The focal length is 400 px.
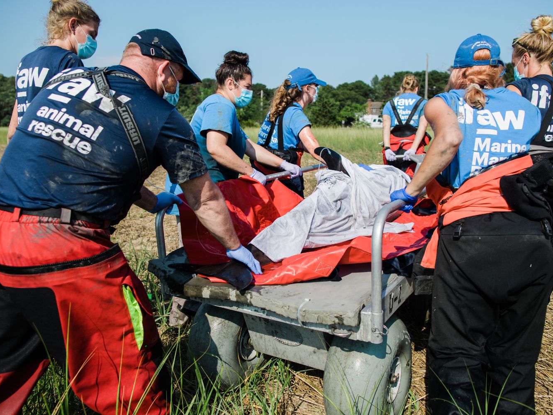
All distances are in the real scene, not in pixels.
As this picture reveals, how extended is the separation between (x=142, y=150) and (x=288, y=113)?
7.94 ft

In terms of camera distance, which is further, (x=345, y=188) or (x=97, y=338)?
(x=345, y=188)

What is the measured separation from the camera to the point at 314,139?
3.89 m

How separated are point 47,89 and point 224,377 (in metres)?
1.81

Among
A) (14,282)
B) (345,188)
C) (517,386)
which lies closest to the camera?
(14,282)

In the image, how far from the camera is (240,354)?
2.55 metres

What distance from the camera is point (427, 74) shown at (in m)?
32.6

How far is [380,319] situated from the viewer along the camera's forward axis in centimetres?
179

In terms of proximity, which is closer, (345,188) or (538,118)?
(538,118)

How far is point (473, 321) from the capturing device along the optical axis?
1890 millimetres

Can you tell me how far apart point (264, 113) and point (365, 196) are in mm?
29526

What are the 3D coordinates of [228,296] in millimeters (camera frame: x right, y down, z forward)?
(-245, 461, 2067)

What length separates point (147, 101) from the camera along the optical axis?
5.78 feet

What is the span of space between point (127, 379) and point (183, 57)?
1.54 meters

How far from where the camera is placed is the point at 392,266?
2.32 metres

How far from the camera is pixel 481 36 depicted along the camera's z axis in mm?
2223

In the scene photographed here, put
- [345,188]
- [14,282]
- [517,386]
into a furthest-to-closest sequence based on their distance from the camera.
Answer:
[345,188] → [517,386] → [14,282]

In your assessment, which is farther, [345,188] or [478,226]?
[345,188]

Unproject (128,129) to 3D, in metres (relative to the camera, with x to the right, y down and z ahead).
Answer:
(-0.62, -0.33, 1.69)

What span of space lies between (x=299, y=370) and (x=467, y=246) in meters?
1.40

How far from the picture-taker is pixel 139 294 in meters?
1.84

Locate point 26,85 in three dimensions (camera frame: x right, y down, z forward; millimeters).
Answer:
(-1794, -877, 2922)

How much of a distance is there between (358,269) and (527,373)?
100cm
